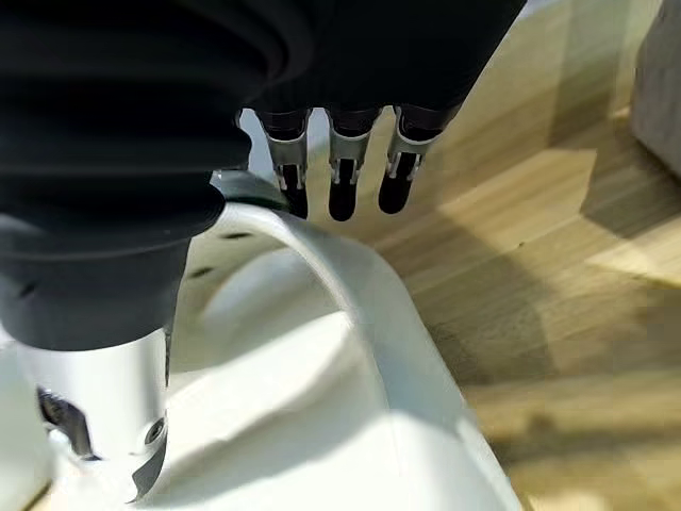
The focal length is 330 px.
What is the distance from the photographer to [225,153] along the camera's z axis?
5.7 centimetres

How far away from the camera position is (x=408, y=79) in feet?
0.247

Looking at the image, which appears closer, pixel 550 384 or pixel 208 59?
pixel 208 59

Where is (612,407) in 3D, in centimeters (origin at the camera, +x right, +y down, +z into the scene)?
(15.8, 7.4, 18.3)

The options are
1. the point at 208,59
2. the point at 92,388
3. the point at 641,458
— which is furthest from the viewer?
the point at 641,458

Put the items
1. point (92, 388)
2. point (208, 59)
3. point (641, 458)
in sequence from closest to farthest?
point (208, 59), point (92, 388), point (641, 458)

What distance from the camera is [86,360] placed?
65 millimetres

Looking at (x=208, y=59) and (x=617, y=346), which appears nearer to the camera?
(x=208, y=59)

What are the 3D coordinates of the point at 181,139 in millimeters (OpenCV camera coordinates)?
(-22, -20, 51)

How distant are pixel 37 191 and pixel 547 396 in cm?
24.5

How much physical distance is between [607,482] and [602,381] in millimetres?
52

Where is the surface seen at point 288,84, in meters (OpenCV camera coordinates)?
(-0.008, -0.041, 0.073)

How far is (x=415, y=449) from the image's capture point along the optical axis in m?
0.080

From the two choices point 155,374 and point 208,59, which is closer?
point 208,59

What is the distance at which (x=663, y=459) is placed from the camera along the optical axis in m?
0.164

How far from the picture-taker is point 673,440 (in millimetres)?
165

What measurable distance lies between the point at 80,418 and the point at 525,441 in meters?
0.219

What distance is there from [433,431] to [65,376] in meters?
0.082

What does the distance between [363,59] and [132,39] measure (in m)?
0.045

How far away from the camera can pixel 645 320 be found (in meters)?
0.191

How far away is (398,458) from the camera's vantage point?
0.260 ft

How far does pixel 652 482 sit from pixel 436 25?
0.229 m

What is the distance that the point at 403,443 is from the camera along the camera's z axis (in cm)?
8.0
